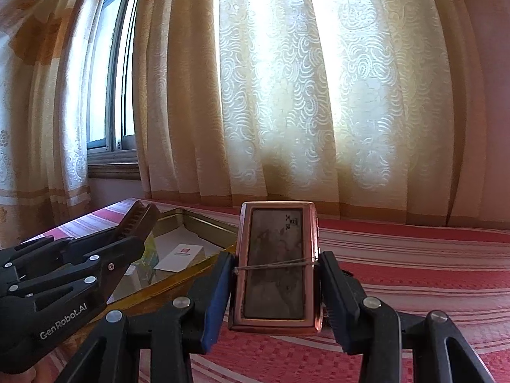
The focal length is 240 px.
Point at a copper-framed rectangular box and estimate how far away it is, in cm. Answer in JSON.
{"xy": [311, 324], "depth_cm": 9.1}
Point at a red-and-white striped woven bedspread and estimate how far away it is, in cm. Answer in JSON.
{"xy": [442, 272], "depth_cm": 27.4}
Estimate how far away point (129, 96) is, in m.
0.82
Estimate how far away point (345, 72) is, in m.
0.42
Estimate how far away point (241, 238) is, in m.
0.12
